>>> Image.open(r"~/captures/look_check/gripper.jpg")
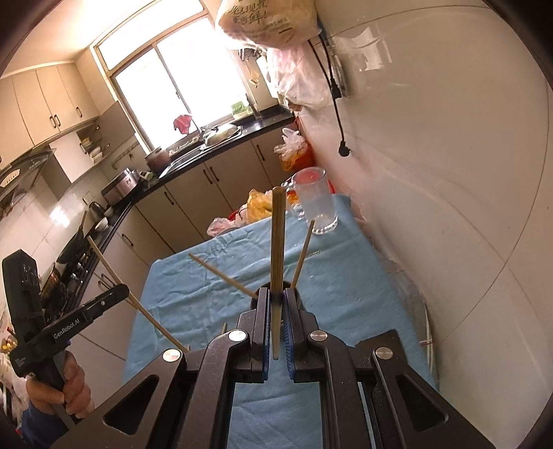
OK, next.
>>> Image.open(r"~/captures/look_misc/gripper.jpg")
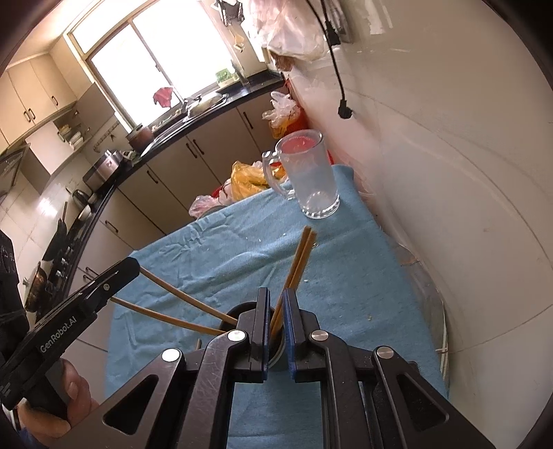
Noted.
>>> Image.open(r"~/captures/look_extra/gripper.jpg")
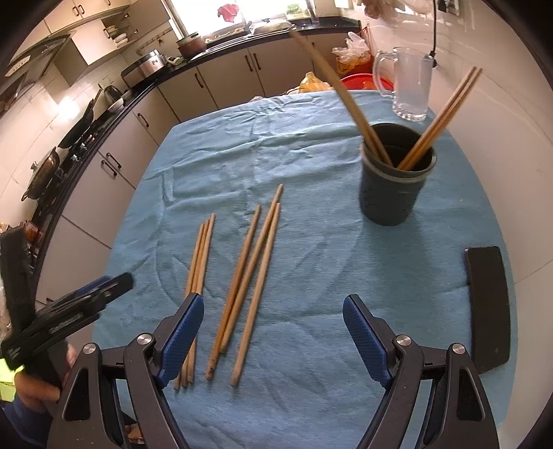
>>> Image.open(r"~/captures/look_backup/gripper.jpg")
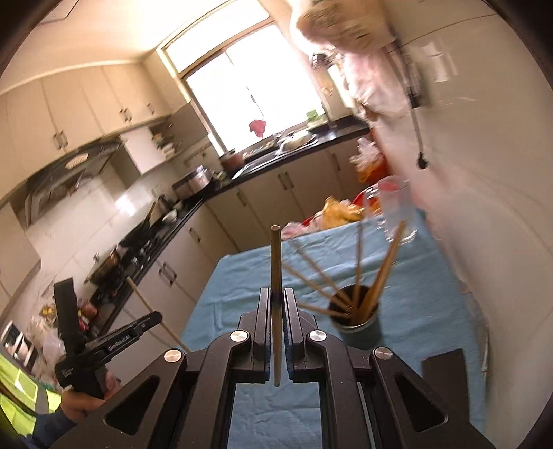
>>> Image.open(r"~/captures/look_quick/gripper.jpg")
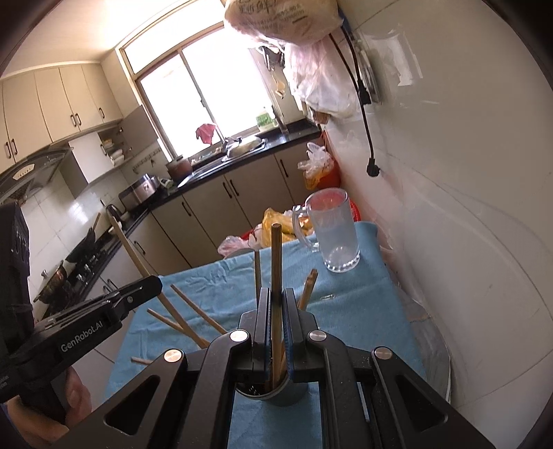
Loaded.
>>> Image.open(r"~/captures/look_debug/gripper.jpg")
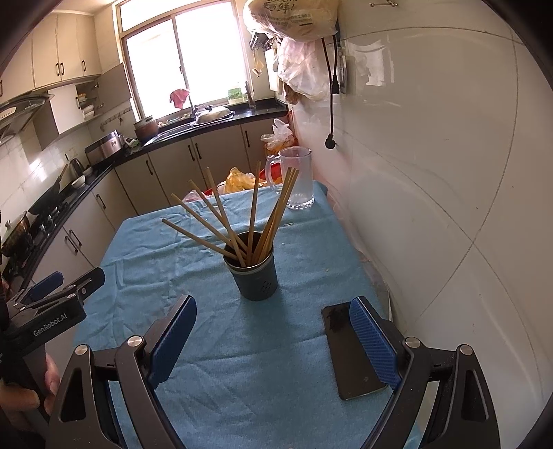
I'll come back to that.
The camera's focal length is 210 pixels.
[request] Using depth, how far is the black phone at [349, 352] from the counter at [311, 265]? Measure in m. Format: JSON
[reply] {"estimate_m": 0.193}
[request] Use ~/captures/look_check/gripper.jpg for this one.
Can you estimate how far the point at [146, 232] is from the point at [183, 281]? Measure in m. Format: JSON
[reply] {"estimate_m": 1.249}
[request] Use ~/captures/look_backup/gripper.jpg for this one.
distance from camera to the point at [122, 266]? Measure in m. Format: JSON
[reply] {"estimate_m": 1.234}
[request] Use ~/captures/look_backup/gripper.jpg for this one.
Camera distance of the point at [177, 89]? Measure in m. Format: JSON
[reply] {"estimate_m": 1.592}
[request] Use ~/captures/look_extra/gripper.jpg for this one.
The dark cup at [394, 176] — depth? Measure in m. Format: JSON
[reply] {"estimate_m": 0.164}
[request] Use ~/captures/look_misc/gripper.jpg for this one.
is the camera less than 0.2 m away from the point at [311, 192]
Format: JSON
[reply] {"estimate": false}
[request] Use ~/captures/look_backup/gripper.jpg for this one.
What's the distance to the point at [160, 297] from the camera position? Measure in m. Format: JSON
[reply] {"estimate_m": 1.113}
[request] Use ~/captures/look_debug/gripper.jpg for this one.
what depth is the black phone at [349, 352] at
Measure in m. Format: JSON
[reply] {"estimate_m": 0.273}
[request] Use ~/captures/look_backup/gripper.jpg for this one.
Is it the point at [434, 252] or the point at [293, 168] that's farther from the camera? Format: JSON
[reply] {"estimate": "point at [293, 168]"}
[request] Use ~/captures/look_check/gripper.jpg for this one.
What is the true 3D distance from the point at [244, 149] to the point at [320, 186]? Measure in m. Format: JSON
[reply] {"estimate_m": 1.083}
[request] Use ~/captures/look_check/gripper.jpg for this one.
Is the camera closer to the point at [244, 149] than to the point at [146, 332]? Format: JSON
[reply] {"estimate": false}
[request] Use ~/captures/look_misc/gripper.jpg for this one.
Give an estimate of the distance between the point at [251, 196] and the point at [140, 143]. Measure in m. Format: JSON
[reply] {"estimate_m": 1.522}
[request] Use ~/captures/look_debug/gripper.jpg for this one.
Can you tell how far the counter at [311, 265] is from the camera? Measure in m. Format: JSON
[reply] {"estimate_m": 0.418}
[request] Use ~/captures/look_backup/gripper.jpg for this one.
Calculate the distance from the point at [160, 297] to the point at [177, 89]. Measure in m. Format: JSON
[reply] {"estimate_m": 1.959}
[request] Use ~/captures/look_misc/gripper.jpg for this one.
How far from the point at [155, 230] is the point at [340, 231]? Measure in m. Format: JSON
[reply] {"estimate_m": 1.701}
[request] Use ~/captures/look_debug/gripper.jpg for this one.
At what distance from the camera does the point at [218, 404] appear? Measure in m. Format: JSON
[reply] {"estimate_m": 0.238}
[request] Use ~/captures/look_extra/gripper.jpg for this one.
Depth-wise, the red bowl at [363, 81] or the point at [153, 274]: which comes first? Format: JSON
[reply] {"estimate": "point at [153, 274]"}
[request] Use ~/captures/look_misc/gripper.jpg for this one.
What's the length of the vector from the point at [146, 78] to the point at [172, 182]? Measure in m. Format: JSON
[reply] {"estimate_m": 1.058}
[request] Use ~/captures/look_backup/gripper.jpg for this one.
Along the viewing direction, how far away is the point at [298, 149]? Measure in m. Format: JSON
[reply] {"estimate_m": 1.418}
